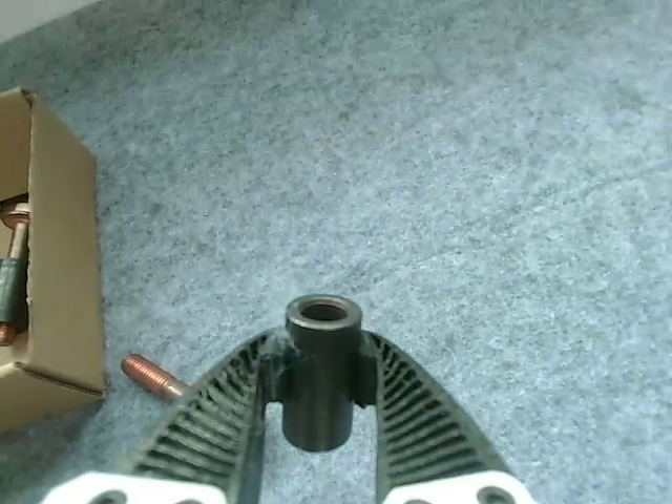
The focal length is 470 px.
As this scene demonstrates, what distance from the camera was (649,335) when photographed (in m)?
0.183

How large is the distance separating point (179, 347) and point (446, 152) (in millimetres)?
158

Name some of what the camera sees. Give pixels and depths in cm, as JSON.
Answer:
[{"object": "upright sleeve", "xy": [321, 383], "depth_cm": 11.3}]

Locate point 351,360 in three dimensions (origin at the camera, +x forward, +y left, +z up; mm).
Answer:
(115, -1, -26)

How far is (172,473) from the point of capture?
0.079m

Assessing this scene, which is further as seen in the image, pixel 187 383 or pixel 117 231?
pixel 117 231

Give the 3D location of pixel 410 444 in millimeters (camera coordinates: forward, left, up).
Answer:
(86, -11, -35)

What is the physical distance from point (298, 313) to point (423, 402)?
37 millimetres

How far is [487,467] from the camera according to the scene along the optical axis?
0.080 meters

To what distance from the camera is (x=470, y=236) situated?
0.215 meters

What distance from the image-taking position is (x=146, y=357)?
0.709 ft

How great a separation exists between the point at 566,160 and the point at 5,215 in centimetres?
30.0

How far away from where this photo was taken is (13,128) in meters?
0.243

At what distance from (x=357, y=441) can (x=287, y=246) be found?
9.5 cm

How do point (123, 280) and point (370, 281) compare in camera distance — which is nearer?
point (370, 281)

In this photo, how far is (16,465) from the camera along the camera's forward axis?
20.4 cm

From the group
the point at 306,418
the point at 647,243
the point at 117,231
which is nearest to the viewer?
the point at 306,418

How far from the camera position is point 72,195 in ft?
0.786
